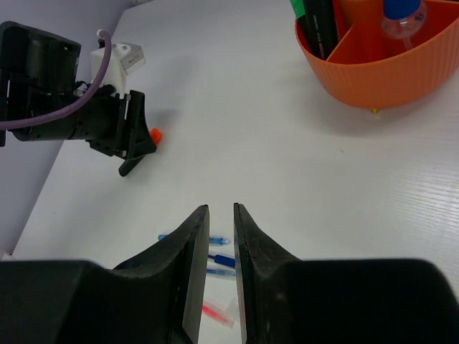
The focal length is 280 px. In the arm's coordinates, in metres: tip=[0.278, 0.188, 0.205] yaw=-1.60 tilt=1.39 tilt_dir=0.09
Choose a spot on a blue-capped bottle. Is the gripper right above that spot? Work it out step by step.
Blue-capped bottle: pixel (405, 16)
Going straight down, the gripper lands at: (322, 262)
Offset right in the image: about 0.120 m
Offset up in the image: about 0.146 m
Image right, in the arm's axes = (cos(yaw), sin(yaw)) = (cos(-1.60), sin(-1.60)) = (-0.029, -1.000)
Image up, in the arm's axes = (-sin(yaw), cos(yaw)) = (1.000, -0.029)
Move = offset right * image right + offset up * image up = 0.120 * (-0.029, -1.000) + 0.146 * (1.000, -0.029) = (0.143, -0.124) m
Target = tip + move = (0.278, 0.188) + (0.143, -0.124) = (0.421, 0.064) m
Distance to move = sqrt(0.143^2 + (-0.124)^2) = 0.189 m
Lined up (within 0.02 m)? 0.189 >= 0.02, so no
